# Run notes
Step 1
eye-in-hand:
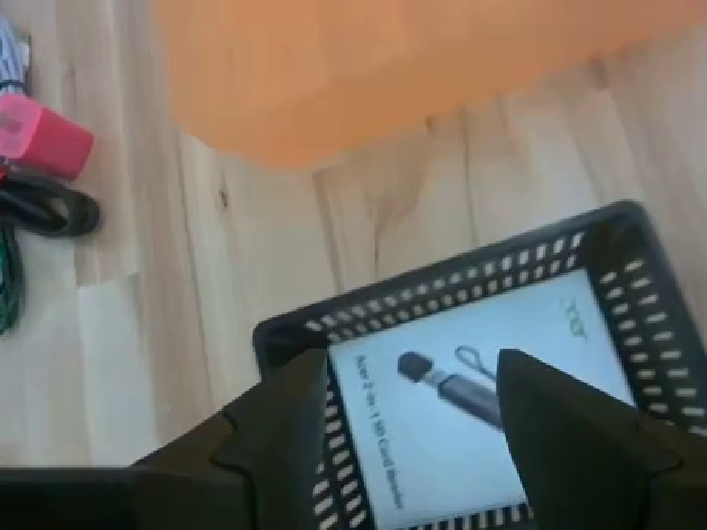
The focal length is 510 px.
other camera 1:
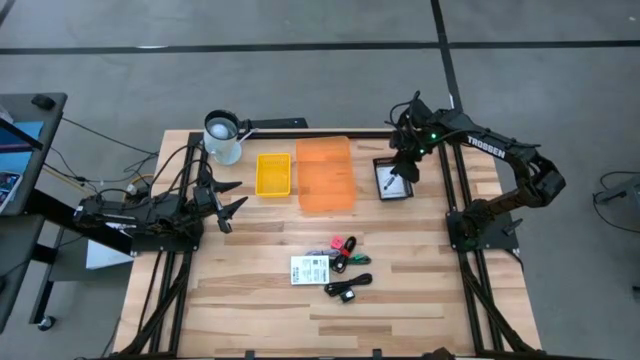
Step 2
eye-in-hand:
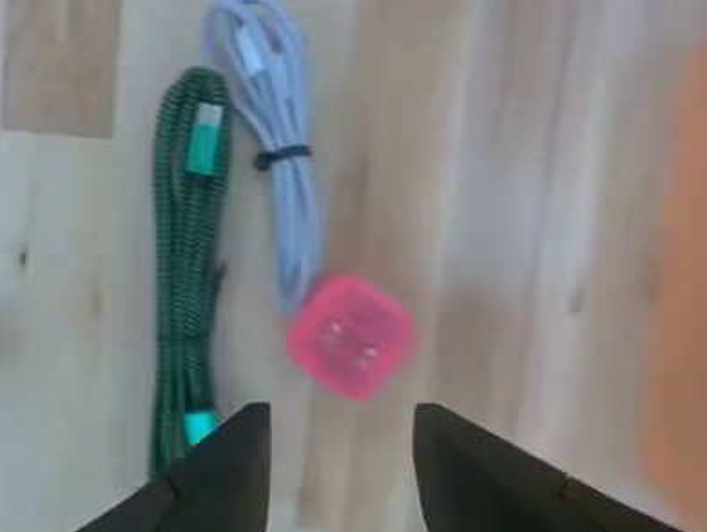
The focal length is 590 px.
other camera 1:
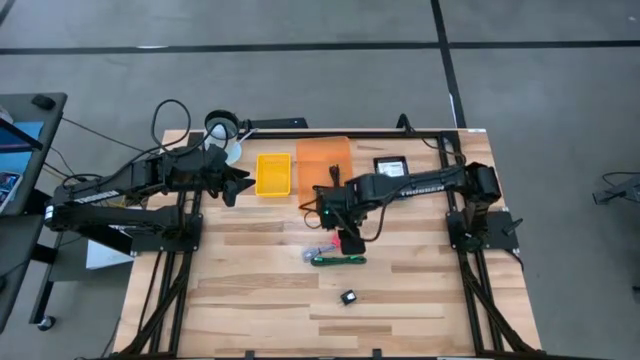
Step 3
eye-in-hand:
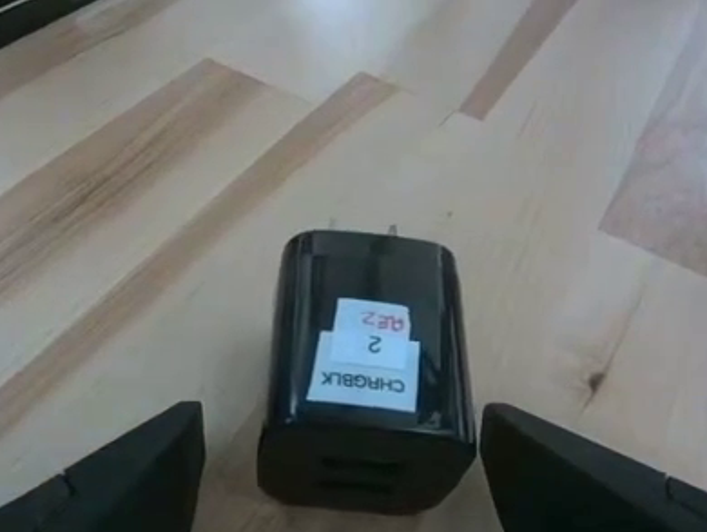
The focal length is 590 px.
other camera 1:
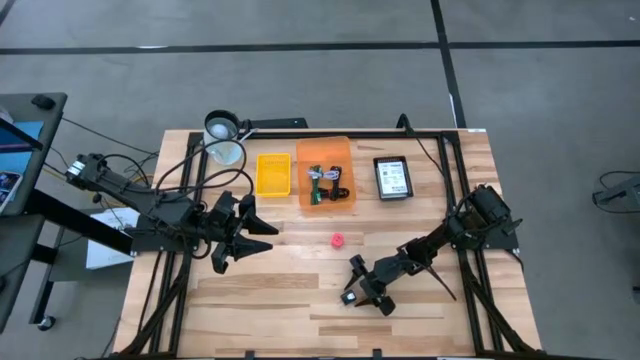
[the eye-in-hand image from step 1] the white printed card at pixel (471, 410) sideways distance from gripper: 3.4cm right
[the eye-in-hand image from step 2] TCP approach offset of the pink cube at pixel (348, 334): 8.0cm
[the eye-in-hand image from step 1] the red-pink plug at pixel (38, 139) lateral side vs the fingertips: Left
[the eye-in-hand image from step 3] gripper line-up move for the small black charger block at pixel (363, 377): 0.0cm right / 1.8cm up
